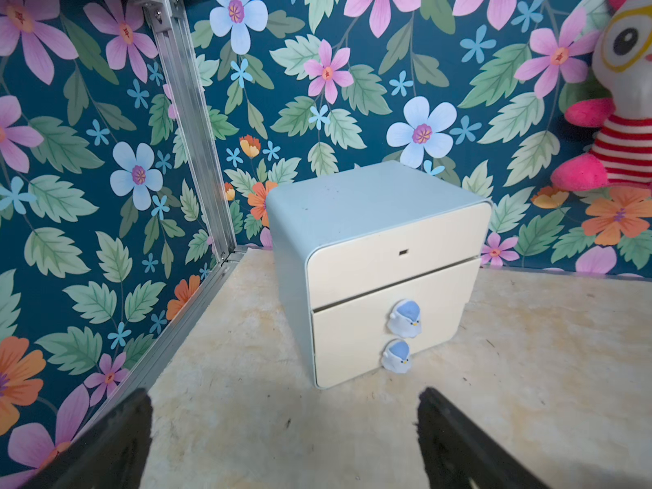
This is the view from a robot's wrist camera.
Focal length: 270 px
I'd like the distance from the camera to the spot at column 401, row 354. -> 0.278 m.
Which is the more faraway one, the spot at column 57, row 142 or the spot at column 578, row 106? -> The spot at column 578, row 106.
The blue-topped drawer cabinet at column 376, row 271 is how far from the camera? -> 0.233 m.
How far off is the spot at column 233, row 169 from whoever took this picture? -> 0.488 m.
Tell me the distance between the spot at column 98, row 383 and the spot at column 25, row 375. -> 0.081 m.
